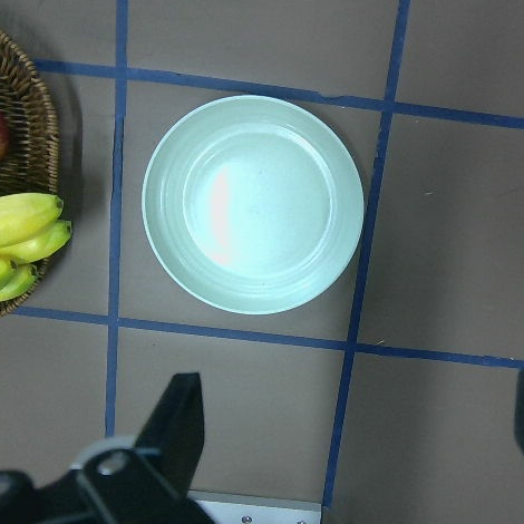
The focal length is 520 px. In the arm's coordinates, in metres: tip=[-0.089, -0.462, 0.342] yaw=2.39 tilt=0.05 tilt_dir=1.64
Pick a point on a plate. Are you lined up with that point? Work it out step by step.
Plate: pixel (253, 197)
Going straight down, the gripper lands at: (329, 212)
Gap right in the picture ≈ -0.069 m
Gap up in the picture ≈ 0.015 m
Picture right, in the arm's axes = (cos(yaw), sin(yaw)) = (cos(2.39), sin(2.39)) = (-0.731, 0.683)
Picture up, in the arm's axes = (-sin(yaw), cos(yaw)) = (-0.683, -0.731)
Move = gap right × picture right + gap up × picture up = -0.069 × (-0.731, 0.683) + 0.015 × (-0.683, -0.731) = (0.040, -0.058) m
Target = tip + move = (-0.089, -0.462) + (0.040, -0.058) = (-0.049, -0.520) m
Distance to move = √(0.040² + (-0.058)²) = 0.070 m
Lined up (within 0.02 m)? 0.070 ≥ 0.02, so no
